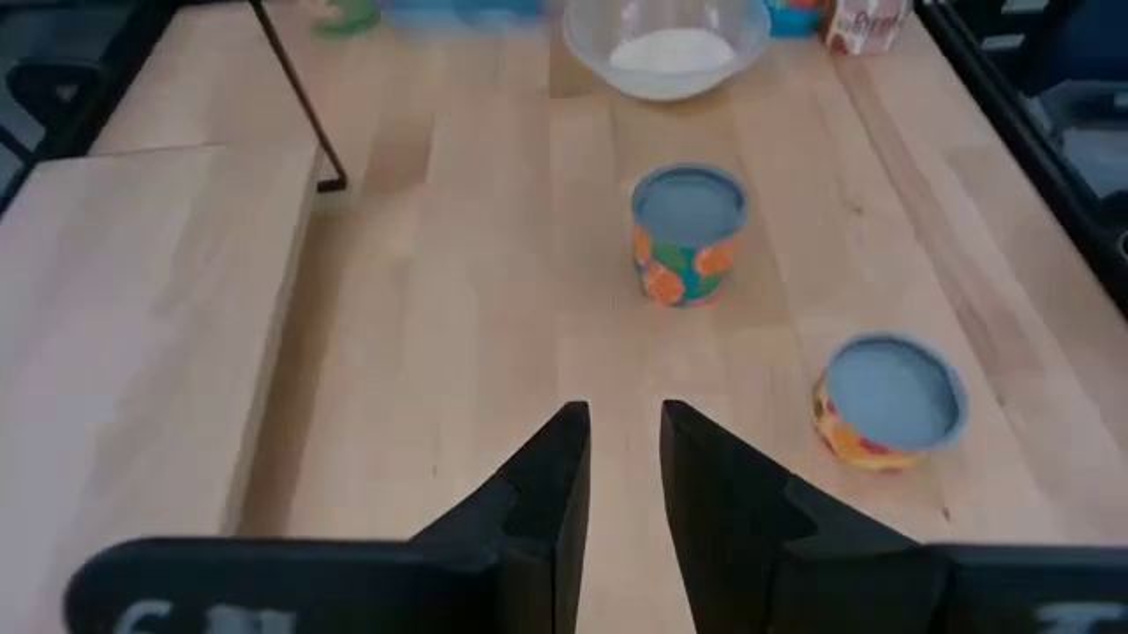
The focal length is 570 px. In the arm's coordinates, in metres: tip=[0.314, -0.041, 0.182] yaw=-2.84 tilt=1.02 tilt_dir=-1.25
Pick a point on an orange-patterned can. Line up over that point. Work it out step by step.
Orange-patterned can: pixel (890, 397)
Going straight down, the gripper lands at: (608, 623)
Error right in the picture: about 0.143 m
Error up in the picture: about 0.093 m
Picture right, in the arm's axes = (cos(yaw), sin(yaw)) = (cos(-2.84), sin(-2.84)) = (-0.955, -0.297)
Picture up, in the arm's axes = (-sin(yaw), cos(yaw)) = (0.297, -0.955)
Move = error right * picture right + error up * picture up = 0.143 * (-0.955, -0.297) + 0.093 * (0.297, -0.955) = (-0.109, -0.131) m
Target = tip + move = (0.314, -0.041) + (-0.109, -0.131) = (0.205, -0.172) m
Distance to move = sqrt((-0.109)^2 + (-0.131)^2) = 0.170 m
Lined up before the move (within 0.02 m)? 0.170 >= 0.02, so no
